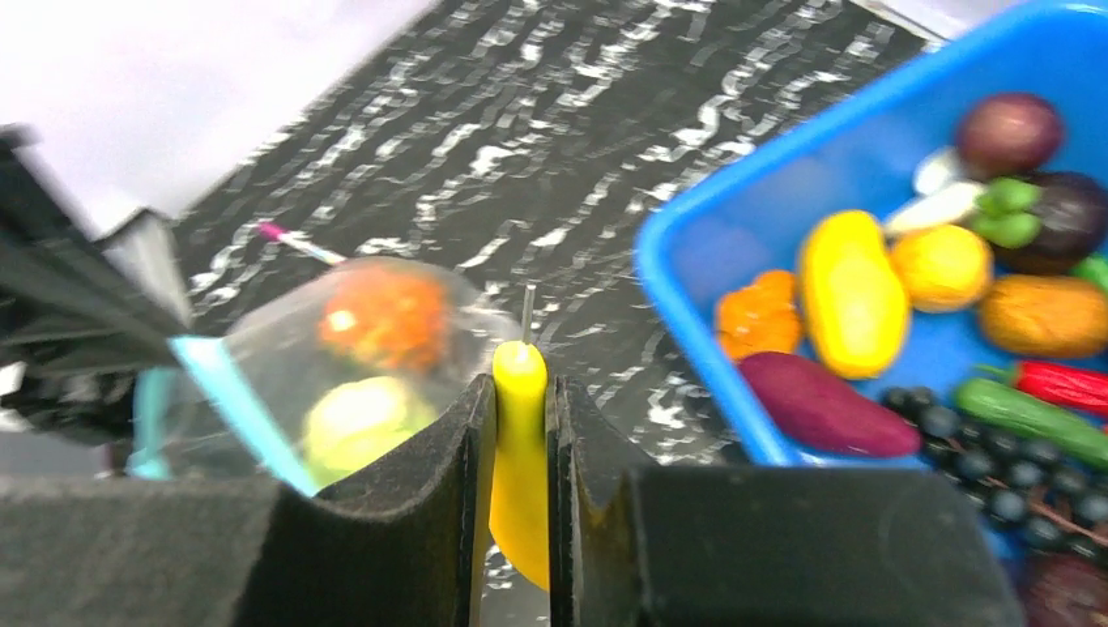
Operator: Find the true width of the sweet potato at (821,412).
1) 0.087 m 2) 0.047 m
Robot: 2
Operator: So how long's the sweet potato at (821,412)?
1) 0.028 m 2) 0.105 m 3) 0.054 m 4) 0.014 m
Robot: 2
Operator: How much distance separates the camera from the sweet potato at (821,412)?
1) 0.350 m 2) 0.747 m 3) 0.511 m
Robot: 1
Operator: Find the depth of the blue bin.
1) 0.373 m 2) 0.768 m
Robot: 1
